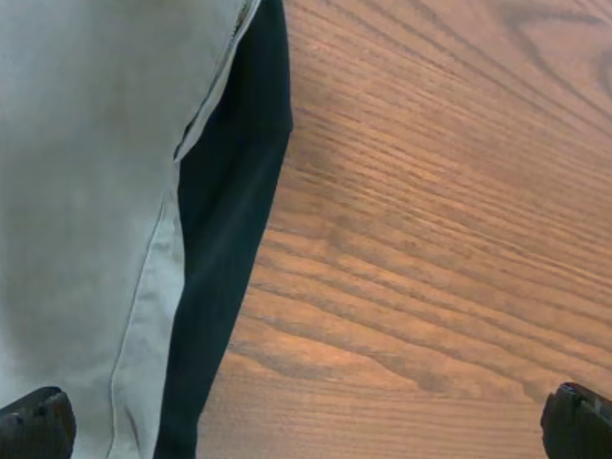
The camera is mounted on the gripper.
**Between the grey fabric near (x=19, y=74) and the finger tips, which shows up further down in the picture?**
The finger tips

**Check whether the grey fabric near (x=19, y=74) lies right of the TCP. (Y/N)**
N

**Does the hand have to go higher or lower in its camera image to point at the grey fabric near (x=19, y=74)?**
Up

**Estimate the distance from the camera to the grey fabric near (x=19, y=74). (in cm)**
18.5 cm

